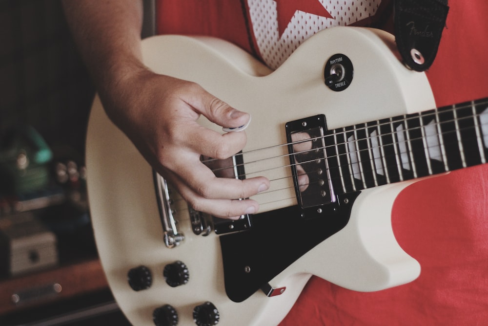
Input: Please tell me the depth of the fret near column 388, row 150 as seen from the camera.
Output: 23.3 inches.
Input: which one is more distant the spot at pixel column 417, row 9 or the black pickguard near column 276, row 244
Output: The black pickguard near column 276, row 244.
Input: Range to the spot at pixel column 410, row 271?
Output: 24.0 inches.
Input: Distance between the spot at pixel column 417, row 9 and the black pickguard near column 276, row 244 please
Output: 10.0 inches.
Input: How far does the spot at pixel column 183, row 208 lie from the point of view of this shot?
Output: 29.5 inches.
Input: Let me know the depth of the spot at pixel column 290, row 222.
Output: 26.3 inches.
